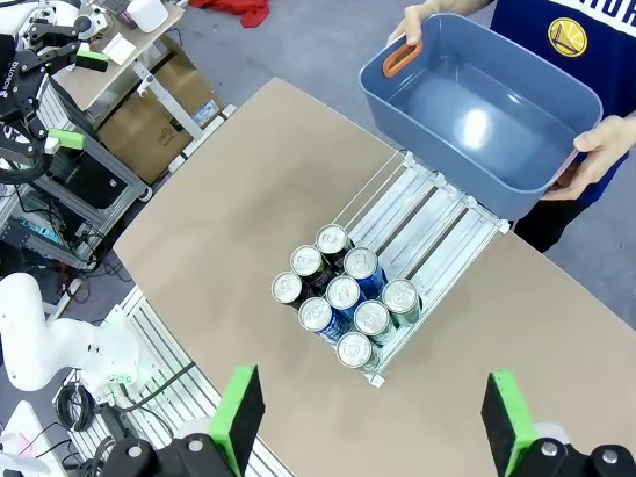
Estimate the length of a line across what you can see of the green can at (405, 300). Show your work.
Actual span ~ 4.9 cm
Edge pixels: (389, 311), (417, 294)
Span in pixels = sqrt((417 - 389)**2 + (311 - 294)**2) = 33 px
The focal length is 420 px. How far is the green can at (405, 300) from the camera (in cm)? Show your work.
Depth = focal length * actual span / span in pixels = 420 * 4.9 / 33 = 62.4 cm
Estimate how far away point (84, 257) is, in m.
1.83
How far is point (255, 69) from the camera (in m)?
2.13
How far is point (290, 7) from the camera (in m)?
2.27
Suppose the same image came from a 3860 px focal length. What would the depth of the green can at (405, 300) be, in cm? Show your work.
Depth = focal length * actual span / span in pixels = 3860 * 4.9 / 33 = 573.2 cm
